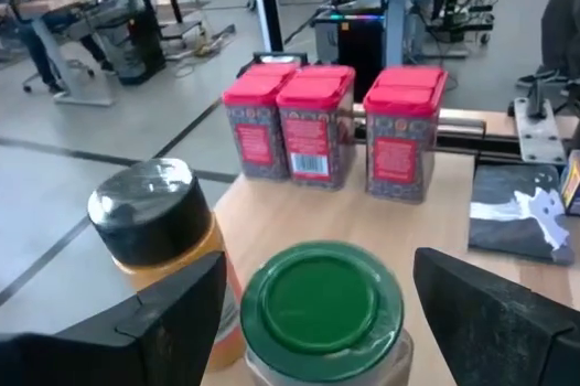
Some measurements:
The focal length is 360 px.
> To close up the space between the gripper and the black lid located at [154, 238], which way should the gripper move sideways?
Left.
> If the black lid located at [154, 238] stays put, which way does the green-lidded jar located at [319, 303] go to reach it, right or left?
Left.
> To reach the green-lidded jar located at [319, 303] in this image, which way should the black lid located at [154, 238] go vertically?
Down.
